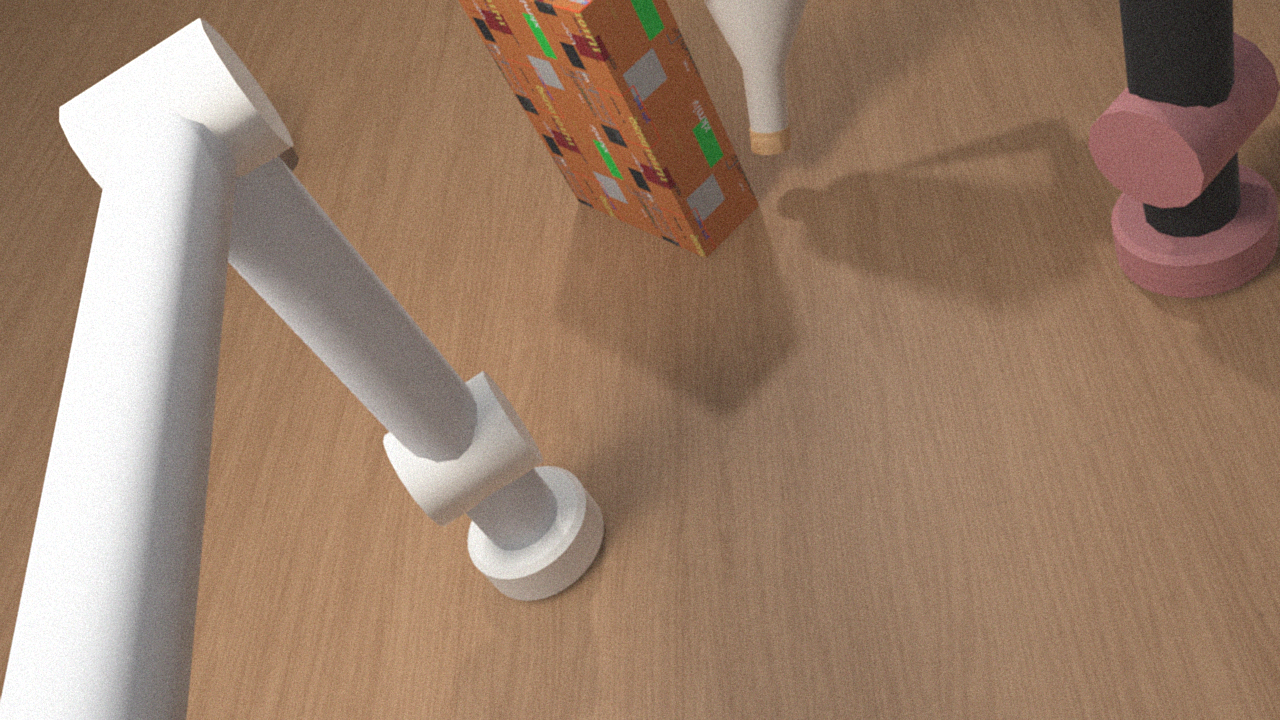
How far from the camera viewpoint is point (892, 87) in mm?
926

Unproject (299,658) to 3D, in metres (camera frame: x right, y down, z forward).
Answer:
(-0.232, 0.203, 0.784)

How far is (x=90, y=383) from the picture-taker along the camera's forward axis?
0.381 metres

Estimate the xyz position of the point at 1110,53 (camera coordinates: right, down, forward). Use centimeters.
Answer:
(34.6, -22.5, 84.7)

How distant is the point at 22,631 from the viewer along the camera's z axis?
1.082 feet

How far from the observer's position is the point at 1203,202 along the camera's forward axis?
64.6 cm

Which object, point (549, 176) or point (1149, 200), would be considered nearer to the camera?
point (1149, 200)

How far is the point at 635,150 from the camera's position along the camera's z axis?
2.713 feet

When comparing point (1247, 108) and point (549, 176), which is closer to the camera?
point (1247, 108)

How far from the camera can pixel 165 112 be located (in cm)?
47.2

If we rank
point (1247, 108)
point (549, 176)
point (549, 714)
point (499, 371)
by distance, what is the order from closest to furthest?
point (1247, 108) → point (549, 714) → point (499, 371) → point (549, 176)

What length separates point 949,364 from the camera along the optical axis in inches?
28.42

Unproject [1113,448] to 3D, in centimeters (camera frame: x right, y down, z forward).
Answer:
(26.2, 4.9, 63.8)

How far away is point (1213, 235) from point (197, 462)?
1.837 feet

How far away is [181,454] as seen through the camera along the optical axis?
375 mm

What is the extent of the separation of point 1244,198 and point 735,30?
34.2 centimetres

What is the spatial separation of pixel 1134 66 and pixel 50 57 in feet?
5.846

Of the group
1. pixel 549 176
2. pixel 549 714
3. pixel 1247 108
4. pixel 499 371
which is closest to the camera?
pixel 1247 108

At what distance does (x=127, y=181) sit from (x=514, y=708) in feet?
1.271

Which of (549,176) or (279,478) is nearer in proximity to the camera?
(279,478)

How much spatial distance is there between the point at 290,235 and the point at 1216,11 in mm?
456

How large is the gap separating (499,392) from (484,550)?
108 mm

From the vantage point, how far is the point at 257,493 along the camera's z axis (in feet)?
3.015
